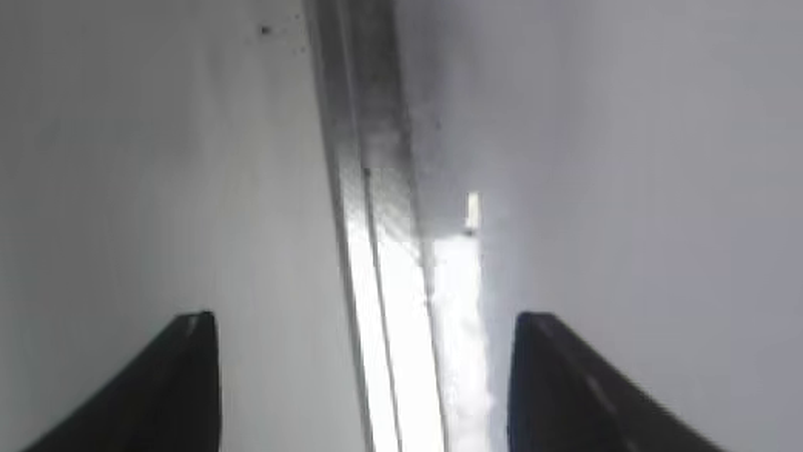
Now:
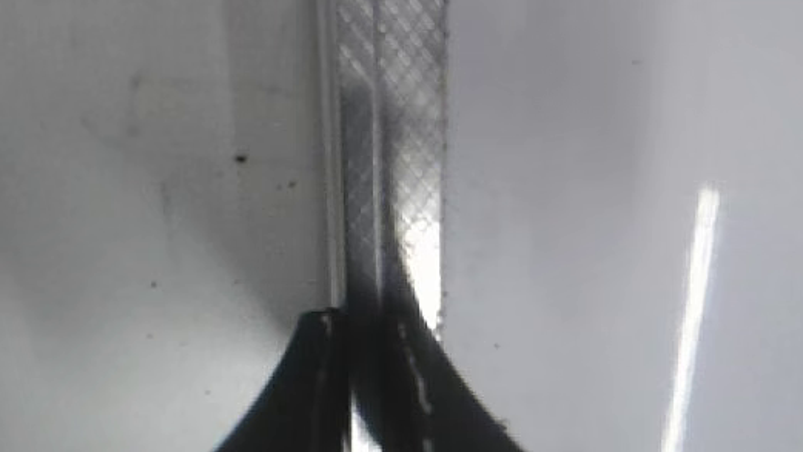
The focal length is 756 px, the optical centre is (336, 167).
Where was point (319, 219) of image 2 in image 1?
[344, 96]
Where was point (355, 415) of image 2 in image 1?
[369, 232]
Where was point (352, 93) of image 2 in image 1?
out of view
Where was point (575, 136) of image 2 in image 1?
[526, 29]
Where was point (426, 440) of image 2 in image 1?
on the gripper
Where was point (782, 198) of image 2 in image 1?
[700, 76]
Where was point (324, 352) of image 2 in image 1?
on the gripper
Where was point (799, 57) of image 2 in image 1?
out of view
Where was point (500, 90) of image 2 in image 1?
out of view
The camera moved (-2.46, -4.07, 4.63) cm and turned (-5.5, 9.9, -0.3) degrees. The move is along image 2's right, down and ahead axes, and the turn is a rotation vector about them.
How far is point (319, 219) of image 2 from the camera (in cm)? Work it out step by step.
Match in image 1: (344, 96)
Lens distortion: small
With the camera's turn undone = (344, 96) rotated by (5.5, -9.9, 0.3) degrees = (212, 20)
Shift in y = 20 − 219 = -199 px
Pixels from centre = 20 − 167 = -147 px
Depth = (focal length × move down − pixels from centre × move ahead) ÷ shift = (756 × (-4.07) − (-147) × 4.63) ÷ (-199) = (-3076.92 − (-680.61)) ÷ (-199) = -2396.31 ÷ (-199) = 12.0 cm
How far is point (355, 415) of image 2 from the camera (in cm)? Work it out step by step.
Match in image 1: (369, 232)
Lens distortion: small
With the camera's turn undone = (369, 232) rotated by (5.5, -9.9, 0.3) degrees = (238, 159)
Shift in y = 159 − 415 = -256 px
Pixels from centre = 159 − 167 = -8 px
Depth = (focal length × move down − pixels from centre × move ahead) ÷ shift = (756 × (-4.07) − (-8) × 4.63) ÷ (-256) = (-3076.92 − (-37.04)) ÷ (-256) = -3039.88 ÷ (-256) = 11.9 cm
